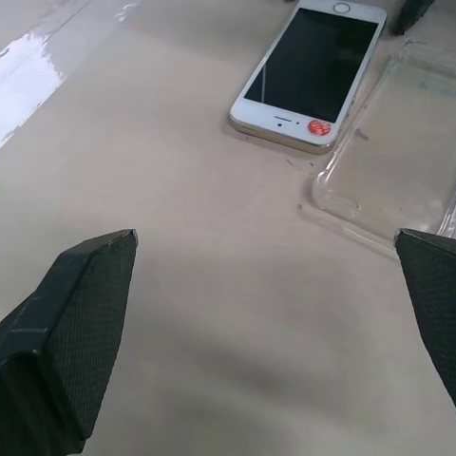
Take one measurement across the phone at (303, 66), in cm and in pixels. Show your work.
Physical span ≈ 5.3 cm
Endpoints: (267, 52), (358, 89)
Apparent span = √((358 - 267)² + (89 - 52)²) = 98 px
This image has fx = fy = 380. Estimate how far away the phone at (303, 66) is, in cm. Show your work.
Depth = focal length × physical span / apparent span = 380 × 5.3 / 98 = 20.6 cm
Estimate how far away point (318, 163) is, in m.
0.171
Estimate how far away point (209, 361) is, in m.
0.125
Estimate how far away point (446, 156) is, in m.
0.167
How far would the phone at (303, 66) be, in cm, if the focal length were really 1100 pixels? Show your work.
Depth = focal length × physical span / apparent span = 1100 × 5.3 / 98 = 59.5 cm
